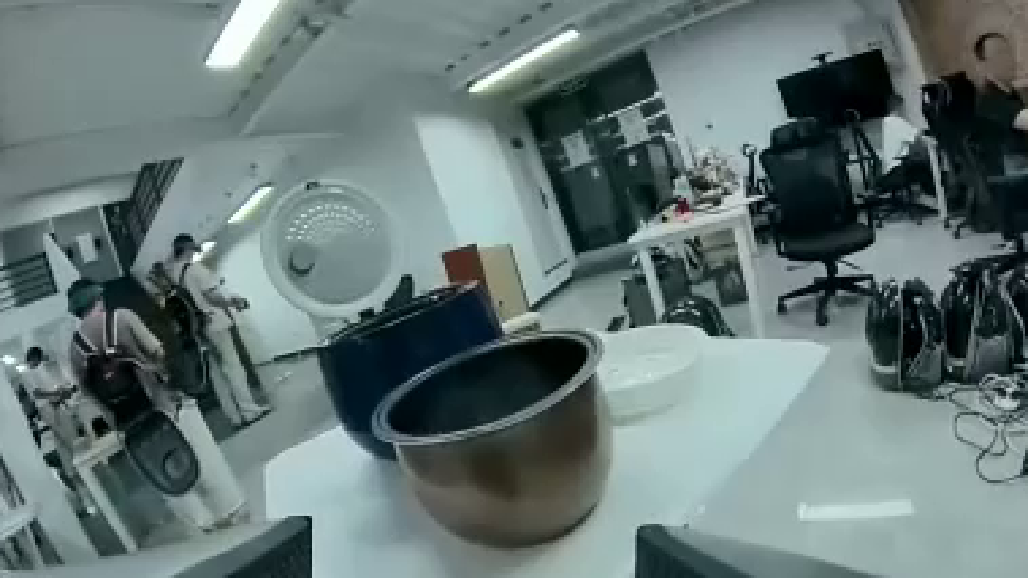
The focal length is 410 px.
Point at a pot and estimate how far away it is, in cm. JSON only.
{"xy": [497, 435], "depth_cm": 31.0}
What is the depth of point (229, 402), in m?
3.209
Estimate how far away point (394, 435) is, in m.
0.340
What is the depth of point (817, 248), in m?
1.857
